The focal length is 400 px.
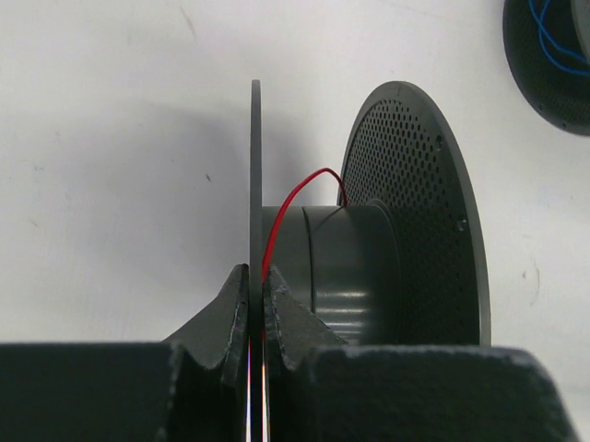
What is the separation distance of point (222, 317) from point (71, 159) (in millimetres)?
249

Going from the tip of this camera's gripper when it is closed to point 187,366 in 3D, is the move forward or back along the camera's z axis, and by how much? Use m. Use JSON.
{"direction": "back", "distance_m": 0.114}

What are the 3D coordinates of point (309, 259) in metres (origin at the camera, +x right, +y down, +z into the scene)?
(0.006, 0.016, 0.171)

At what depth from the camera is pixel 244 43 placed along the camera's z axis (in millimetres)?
312

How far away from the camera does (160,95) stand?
0.972ft

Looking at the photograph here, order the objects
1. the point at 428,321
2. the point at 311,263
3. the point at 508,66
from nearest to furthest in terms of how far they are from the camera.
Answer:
1. the point at 428,321
2. the point at 311,263
3. the point at 508,66

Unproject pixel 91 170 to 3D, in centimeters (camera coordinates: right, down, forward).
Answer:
(-15.0, -3.7, 28.4)

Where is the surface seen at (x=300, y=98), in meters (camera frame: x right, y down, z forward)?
(0.003, -0.099, 0.325)

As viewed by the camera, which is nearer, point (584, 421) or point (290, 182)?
point (290, 182)

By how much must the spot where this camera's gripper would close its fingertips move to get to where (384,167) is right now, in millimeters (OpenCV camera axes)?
(53, -44, 36)

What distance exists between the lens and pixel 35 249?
27.5cm

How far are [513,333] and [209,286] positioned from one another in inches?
11.26

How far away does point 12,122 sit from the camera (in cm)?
27.0

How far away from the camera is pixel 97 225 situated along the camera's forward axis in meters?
0.286

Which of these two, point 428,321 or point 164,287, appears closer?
point 428,321

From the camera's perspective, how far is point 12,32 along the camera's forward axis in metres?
0.268

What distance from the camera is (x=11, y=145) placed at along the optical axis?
0.270 m

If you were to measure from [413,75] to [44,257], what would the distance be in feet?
1.081

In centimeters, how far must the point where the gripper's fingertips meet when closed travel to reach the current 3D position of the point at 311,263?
2.9

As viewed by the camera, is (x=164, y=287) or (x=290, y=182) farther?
(x=290, y=182)

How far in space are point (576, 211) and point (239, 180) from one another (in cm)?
32.6

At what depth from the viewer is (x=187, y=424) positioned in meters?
0.036

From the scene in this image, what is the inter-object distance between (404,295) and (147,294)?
0.679ft

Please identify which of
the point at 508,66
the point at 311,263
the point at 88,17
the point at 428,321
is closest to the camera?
the point at 428,321

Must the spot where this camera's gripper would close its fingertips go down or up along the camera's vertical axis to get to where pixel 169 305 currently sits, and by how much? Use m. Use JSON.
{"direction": "down", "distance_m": 0.045}

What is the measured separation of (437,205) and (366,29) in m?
0.251

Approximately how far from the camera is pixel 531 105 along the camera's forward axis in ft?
1.260
